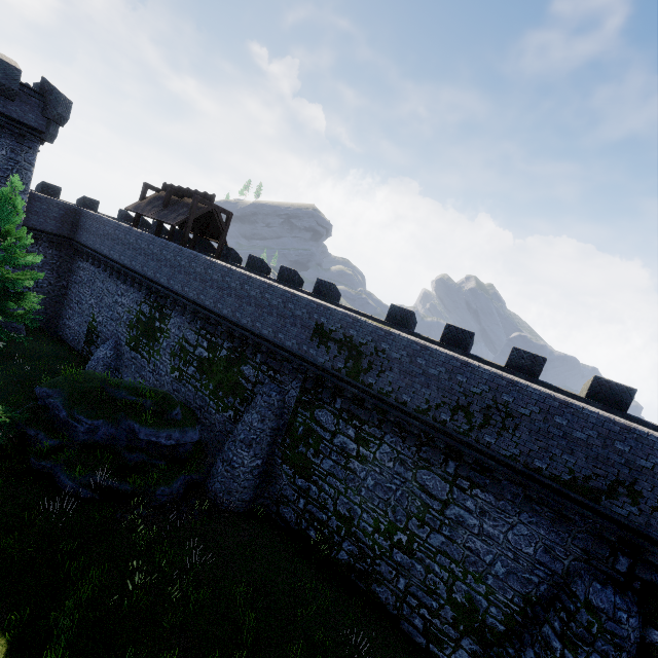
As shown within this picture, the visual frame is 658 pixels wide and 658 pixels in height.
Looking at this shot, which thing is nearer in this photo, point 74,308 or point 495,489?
point 495,489

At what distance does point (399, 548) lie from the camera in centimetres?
1261

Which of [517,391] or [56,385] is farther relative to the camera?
[56,385]

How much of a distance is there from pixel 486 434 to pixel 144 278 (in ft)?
70.2

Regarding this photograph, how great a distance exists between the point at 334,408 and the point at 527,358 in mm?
8578

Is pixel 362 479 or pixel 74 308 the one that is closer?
pixel 362 479

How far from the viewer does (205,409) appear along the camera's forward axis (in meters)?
18.5

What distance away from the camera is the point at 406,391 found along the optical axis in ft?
40.4

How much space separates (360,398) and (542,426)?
6.40 meters

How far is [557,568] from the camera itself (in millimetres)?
10156

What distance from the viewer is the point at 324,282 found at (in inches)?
766

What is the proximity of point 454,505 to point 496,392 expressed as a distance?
4.41 metres

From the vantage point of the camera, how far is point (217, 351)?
1825 centimetres

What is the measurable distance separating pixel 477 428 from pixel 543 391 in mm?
2332

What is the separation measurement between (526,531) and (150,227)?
107ft

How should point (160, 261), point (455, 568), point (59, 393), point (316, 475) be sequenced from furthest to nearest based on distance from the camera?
point (160, 261) > point (59, 393) > point (316, 475) > point (455, 568)

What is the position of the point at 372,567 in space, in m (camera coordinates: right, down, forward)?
(1.74, 9.47, 13.09)

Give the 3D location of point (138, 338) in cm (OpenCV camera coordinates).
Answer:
(-1283, 66, 2212)

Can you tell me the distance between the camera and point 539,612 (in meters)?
10.2

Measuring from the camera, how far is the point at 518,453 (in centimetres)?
1042

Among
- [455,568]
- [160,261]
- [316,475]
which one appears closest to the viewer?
[455,568]

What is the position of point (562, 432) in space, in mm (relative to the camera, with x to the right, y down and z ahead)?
(7032, 3106, 9891)

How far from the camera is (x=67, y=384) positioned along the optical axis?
1628cm
